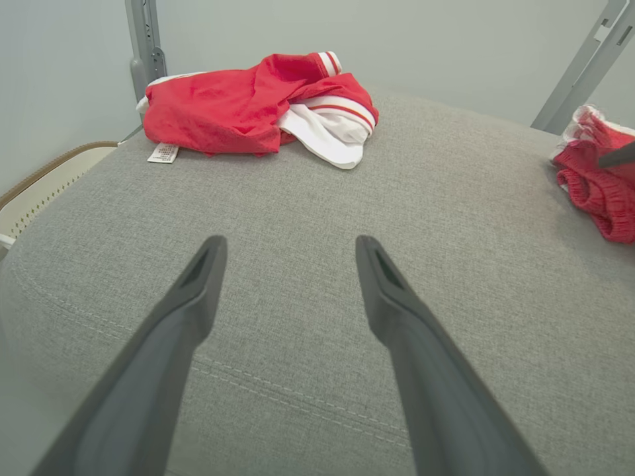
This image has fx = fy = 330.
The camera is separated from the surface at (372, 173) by 31.9 cm.
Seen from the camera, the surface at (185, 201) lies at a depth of 26.0 cm.
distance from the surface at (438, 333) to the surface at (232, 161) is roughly 26.9 cm
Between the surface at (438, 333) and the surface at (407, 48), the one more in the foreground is the surface at (438, 333).
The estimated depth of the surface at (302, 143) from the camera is 31.4 cm.
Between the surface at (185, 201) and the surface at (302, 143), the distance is 12.6 cm.
